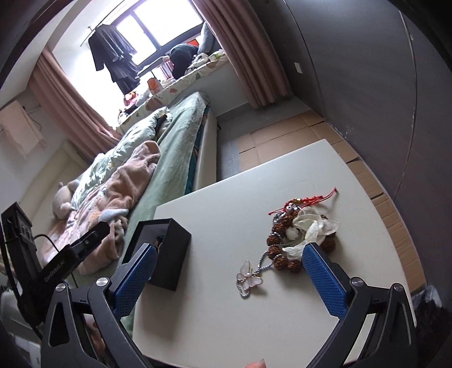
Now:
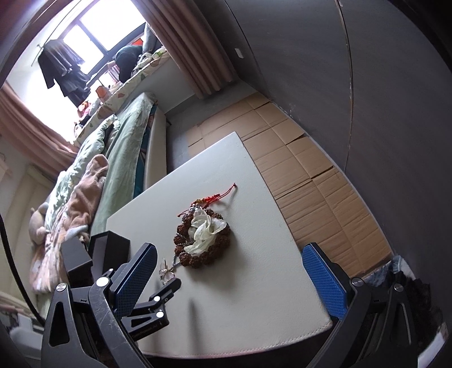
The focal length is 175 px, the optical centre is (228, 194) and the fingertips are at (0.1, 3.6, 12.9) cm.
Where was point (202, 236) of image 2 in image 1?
[316, 236]
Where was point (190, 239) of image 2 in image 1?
[287, 240]
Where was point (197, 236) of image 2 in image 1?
[311, 234]
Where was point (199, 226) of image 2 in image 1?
[310, 225]
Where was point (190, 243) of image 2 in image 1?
[286, 245]
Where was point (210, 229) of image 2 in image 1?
[321, 230]
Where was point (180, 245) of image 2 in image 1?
[276, 246]
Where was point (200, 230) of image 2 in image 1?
[314, 228]
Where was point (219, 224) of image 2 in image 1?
[331, 226]
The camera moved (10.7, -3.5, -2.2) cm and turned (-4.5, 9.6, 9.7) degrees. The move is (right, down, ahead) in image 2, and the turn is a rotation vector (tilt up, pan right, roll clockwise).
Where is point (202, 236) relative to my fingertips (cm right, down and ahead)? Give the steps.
Match in image 1: (316, 236)
Lens distortion: too large to triangulate
Depth by eye ≈ 21.7 cm
Right of the camera = (x - centre x) · depth / focal length = (202 - 228) · 21.7 / 175 = -3.2 cm
Down from the camera = (y - centre y) · depth / focal length = (236 - 194) · 21.7 / 175 = 5.2 cm
Offset = (right, down, depth) - fingertips = (-3.2, 5.2, 21.7) - (0.1, 3.6, 12.9) = (-3.3, 1.6, 8.8) cm
Between the fingers? no
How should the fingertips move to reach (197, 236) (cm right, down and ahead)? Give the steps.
Match in image 1: (311, 234)
Lens distortion: too large to triangulate
Depth by eye ≈ 21.6 cm
Right of the camera ≈ -4.0 cm
Down from the camera ≈ 5.3 cm
Offset = (right, down, depth) - fingertips = (-4.0, 5.3, 21.6) - (0.1, 3.6, 12.9) = (-4.1, 1.7, 8.7) cm
Between the fingers? no
